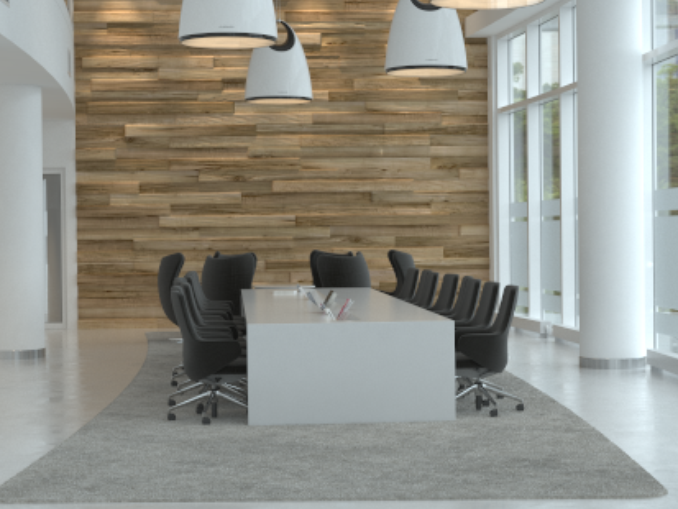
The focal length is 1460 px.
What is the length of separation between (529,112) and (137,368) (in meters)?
7.44

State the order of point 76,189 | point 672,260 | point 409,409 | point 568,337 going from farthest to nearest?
point 76,189, point 568,337, point 672,260, point 409,409

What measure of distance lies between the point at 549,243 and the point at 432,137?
3062 mm

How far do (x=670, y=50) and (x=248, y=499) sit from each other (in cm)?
813

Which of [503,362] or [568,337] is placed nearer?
[503,362]

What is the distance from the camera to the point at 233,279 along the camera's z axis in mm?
17405

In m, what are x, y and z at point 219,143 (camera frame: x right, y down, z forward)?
(-1.78, -1.65, 21.68)

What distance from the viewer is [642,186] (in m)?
14.6

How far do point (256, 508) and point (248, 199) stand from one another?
14525 millimetres

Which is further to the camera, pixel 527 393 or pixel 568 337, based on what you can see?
pixel 568 337

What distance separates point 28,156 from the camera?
16.5 m

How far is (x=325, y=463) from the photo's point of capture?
28.5 feet

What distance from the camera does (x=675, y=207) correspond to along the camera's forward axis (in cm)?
1449

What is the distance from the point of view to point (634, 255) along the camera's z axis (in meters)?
14.5

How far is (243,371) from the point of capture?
10.6 m

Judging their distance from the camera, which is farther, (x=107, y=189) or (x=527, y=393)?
(x=107, y=189)

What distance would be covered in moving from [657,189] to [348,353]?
19.1ft

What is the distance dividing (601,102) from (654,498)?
7.53 metres

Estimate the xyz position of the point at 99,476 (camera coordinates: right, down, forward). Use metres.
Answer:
(-1.36, 1.27, 8.33)

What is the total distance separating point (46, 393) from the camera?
1291 cm

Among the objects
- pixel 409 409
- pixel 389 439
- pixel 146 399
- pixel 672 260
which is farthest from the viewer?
pixel 672 260

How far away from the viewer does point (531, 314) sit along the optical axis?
20.0m

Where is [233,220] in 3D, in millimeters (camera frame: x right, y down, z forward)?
(-1559, -501, 21688)
